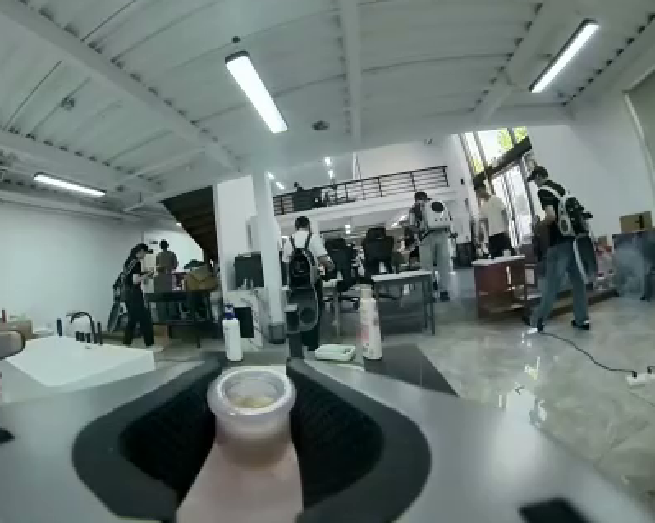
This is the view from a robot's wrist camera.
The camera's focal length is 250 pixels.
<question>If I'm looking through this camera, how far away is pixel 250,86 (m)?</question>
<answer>Around 1.803 m.</answer>
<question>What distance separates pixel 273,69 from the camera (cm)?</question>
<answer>The camera is 210.4 cm from pixel 273,69.</answer>
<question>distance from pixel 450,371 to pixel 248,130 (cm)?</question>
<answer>Close to 386.6 cm.</answer>
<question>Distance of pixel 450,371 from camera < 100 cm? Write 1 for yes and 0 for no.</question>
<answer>0</answer>
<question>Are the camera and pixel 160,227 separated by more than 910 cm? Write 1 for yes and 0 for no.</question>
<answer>0</answer>
